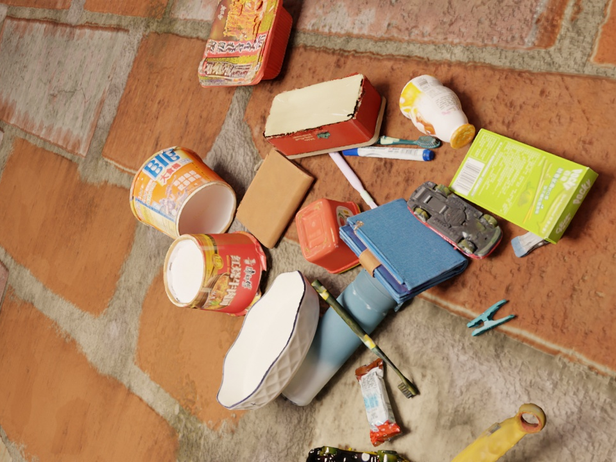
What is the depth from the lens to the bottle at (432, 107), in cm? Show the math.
Opposite edges: (404, 85), (474, 138)
True size across the view ≈ 10.9 cm
Apparent size = sqrt((474 - 404)^2 + (138 - 85)^2) = 88 px
Focal length ≈ 590 px
Distance = focal length * true size / apparent size = 590 * 10.9 / 88 = 73.1 cm
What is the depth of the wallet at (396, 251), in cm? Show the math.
Opposite edges: (368, 210), (435, 286)
True size across the view ≈ 12.4 cm
Apparent size = sqrt((435 - 368)^2 + (286 - 210)^2) = 101 px
Distance = focal length * true size / apparent size = 590 * 12.4 / 101 = 72.4 cm
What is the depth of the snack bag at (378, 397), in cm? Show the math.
Opposite edges: (367, 364), (387, 440)
True size across the view ≈ 9.8 cm
Apparent size = sqrt((387 - 367)^2 + (440 - 364)^2) = 79 px
Distance = focal length * true size / apparent size = 590 * 9.8 / 79 = 73.2 cm
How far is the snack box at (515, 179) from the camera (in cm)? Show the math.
Opposite edges: (466, 152), (578, 209)
True size across the view ≈ 14.0 cm
Apparent size = sqrt((578 - 466)^2 + (209 - 152)^2) = 126 px
Distance = focal length * true size / apparent size = 590 * 14.0 / 126 = 65.6 cm
